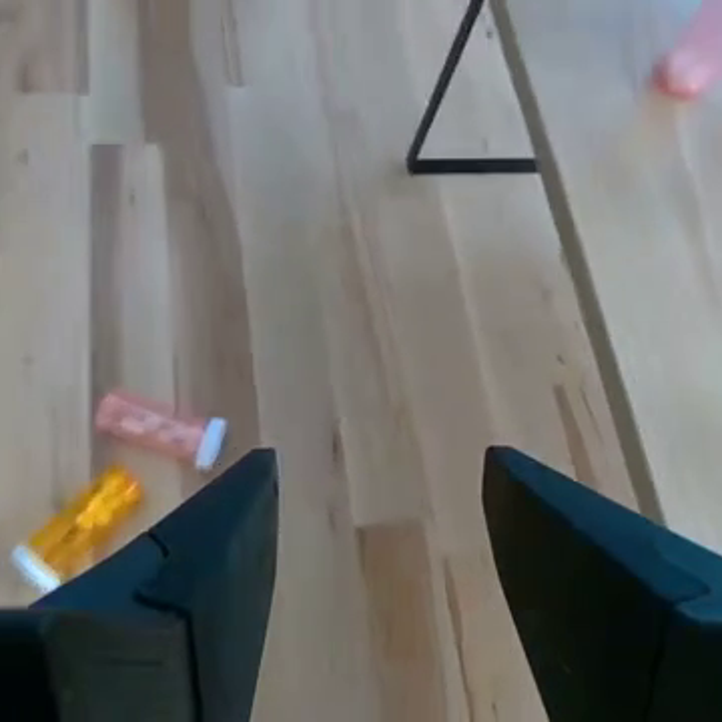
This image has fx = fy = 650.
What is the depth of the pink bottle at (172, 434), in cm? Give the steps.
Physical size ≈ 6.8 cm
Endpoints: (97, 414), (221, 447)
Apparent size = √((221 - 97)² + (447 - 414)²) = 128 px
Depth = focal length × physical size / apparent size = 650 × 6.8 / 128 = 34.5 cm
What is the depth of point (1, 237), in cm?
36.6
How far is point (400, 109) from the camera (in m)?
0.449
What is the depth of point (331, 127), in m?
0.434
